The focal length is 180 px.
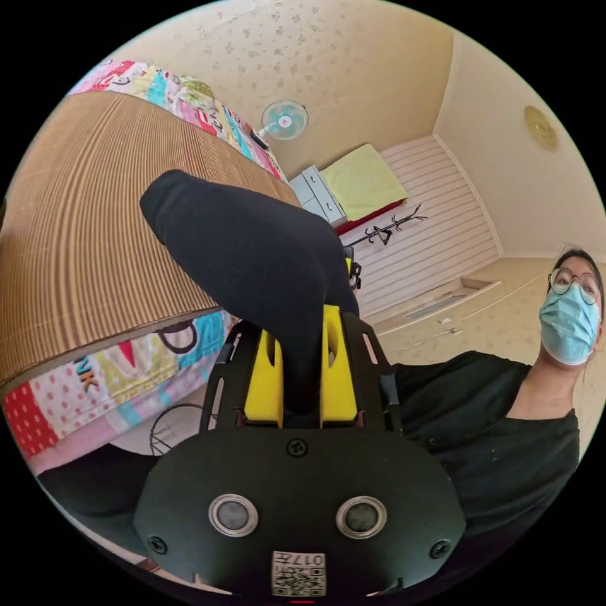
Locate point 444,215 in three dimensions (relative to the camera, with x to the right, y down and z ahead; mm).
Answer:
(2398, -1619, 2262)

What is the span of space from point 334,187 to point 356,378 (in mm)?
3028

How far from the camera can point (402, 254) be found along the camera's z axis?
2.660 meters

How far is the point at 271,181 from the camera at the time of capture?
1.093 meters

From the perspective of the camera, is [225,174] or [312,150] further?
[312,150]

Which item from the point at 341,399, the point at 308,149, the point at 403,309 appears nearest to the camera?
the point at 341,399

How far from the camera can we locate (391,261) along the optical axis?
2.739m

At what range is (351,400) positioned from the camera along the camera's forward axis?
0.066 m

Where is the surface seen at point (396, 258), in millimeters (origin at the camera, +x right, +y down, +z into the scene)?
(1521, -851, 2701)

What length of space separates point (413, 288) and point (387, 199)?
1.530 metres

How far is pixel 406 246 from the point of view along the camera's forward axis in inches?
102.48

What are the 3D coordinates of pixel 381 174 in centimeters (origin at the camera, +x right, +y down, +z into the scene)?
(116.2, -207.5, 213.4)

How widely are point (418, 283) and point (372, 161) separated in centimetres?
214.7

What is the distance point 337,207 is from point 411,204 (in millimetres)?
1345

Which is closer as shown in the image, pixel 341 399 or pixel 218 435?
pixel 218 435

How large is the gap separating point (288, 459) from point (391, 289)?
3.222 metres

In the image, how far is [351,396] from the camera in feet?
0.222

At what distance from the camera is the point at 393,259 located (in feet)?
8.942

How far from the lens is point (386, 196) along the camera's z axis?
222.8 centimetres

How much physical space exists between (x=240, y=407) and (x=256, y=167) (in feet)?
4.557

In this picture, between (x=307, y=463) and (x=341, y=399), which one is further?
(x=341, y=399)

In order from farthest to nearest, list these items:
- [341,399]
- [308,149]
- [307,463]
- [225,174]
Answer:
[308,149] > [225,174] > [341,399] > [307,463]

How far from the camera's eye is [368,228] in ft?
8.778
